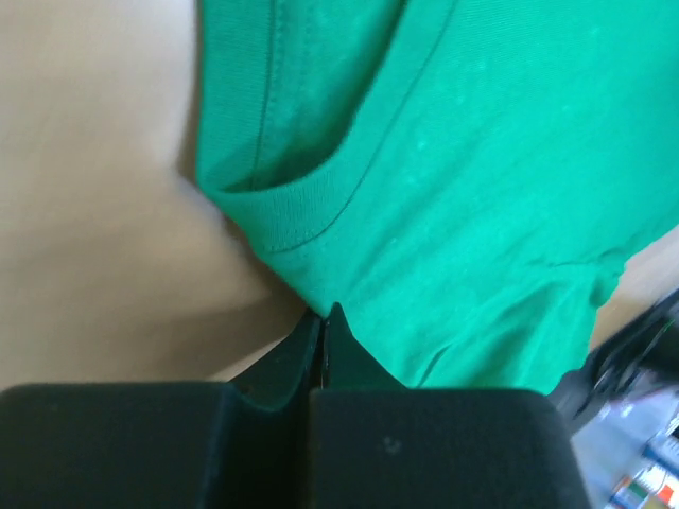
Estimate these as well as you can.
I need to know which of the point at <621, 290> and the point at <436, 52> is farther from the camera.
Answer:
the point at <621, 290>
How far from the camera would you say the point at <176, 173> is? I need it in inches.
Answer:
4.1 in
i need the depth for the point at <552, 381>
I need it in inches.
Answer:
12.3 in
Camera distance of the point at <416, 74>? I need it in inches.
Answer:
5.1 in
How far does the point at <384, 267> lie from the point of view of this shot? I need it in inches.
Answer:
6.2 in
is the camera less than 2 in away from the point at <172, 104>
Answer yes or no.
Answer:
no
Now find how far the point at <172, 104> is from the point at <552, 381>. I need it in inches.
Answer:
12.6 in
